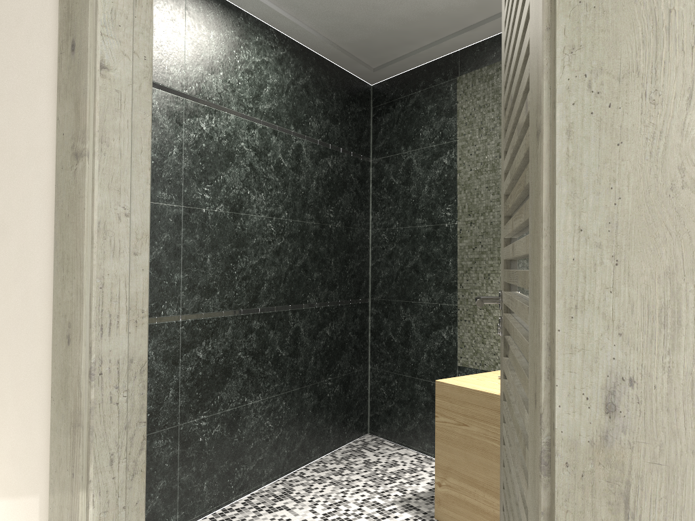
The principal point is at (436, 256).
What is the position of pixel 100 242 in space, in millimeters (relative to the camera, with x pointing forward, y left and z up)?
(1391, 787, 32)

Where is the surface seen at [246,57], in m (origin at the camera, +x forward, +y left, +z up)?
(3.43, 1.10, 1.15)

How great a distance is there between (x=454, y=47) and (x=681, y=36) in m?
3.49

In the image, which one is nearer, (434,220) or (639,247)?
(639,247)

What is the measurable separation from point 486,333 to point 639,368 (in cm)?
308

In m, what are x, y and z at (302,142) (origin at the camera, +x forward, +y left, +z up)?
(3.93, 0.89, 0.75)

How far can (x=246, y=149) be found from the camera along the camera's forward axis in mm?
3431

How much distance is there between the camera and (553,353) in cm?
76

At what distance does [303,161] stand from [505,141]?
8.08 ft

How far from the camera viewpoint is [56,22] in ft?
4.96

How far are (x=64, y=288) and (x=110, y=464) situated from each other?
434mm

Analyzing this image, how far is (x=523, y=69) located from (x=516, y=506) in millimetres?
953

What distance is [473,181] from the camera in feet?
12.7

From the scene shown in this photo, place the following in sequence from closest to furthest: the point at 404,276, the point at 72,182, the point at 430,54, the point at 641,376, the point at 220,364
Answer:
the point at 641,376 → the point at 72,182 → the point at 220,364 → the point at 430,54 → the point at 404,276

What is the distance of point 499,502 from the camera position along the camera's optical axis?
9.11 ft

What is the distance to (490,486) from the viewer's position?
9.26ft

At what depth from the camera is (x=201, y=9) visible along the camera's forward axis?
3111mm

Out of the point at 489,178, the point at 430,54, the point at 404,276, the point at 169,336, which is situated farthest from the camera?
the point at 404,276

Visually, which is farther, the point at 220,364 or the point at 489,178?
the point at 489,178

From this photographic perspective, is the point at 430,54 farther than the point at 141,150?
Yes

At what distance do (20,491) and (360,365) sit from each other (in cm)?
310

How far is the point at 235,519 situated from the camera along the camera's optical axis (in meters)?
3.10

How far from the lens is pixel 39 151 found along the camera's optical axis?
155 centimetres
